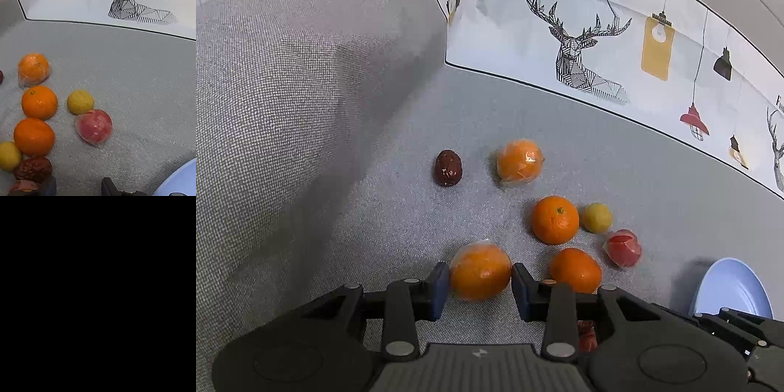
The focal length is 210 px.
| the dark red date seen at column 32, row 168 distance from viewpoint | 157 millimetres. |
| est. distance the dark red date seen at column 32, row 168 to the wrapped red fruit seen at column 95, row 127 | 62 millimetres. |
| dist point column 13, row 52 to point column 9, row 153 | 194 millimetres. |
| viewer distance to the wrapped red fruit seen at column 95, row 127 | 182 millimetres. |
| point column 27, row 56 vs point column 140, row 9 closest | Point column 27, row 56. |
| relative depth point column 13, row 52 wrt point column 186, row 69 | 46 millimetres. |
| closest between point column 112, row 98 and point column 136, row 10 | Point column 112, row 98. |
| true distance point column 27, row 56 to point column 136, row 10 | 233 millimetres. |
